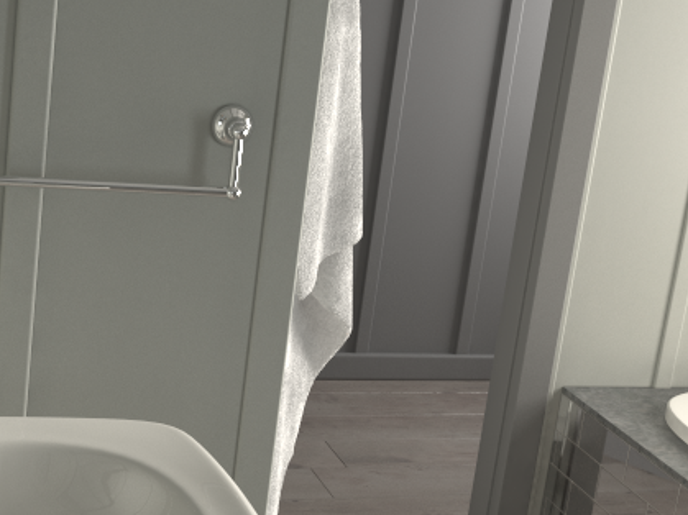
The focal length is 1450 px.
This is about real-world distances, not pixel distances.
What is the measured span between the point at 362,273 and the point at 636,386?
133cm

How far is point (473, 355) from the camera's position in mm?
4903

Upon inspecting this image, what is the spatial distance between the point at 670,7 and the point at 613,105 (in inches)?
10.0

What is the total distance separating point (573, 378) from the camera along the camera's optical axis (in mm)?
3502

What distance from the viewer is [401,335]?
481cm

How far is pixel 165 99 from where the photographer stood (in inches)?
75.7

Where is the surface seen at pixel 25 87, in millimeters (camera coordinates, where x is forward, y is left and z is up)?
(1844, 405, 216)

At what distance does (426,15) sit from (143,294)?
107 inches

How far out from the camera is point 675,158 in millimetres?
3426

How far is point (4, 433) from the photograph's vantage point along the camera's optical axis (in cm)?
167

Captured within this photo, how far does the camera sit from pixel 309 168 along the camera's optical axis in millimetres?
2014

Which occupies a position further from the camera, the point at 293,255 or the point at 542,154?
the point at 542,154

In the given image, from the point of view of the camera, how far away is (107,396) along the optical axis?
201 centimetres

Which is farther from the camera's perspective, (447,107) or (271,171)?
(447,107)

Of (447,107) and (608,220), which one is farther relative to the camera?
(447,107)

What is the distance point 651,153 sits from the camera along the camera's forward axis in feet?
11.2

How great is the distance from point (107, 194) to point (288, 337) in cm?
34

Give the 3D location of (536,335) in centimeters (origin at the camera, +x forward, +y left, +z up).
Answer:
(340, -45, -18)

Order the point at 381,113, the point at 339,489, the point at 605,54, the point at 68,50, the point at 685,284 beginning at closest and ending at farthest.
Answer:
the point at 68,50 < the point at 605,54 < the point at 685,284 < the point at 339,489 < the point at 381,113

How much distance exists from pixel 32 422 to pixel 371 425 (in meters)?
2.73

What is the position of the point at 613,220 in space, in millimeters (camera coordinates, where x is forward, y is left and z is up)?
(3416, -632, 86)

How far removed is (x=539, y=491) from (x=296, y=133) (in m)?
1.82

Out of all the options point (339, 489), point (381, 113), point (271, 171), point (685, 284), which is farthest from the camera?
point (381, 113)
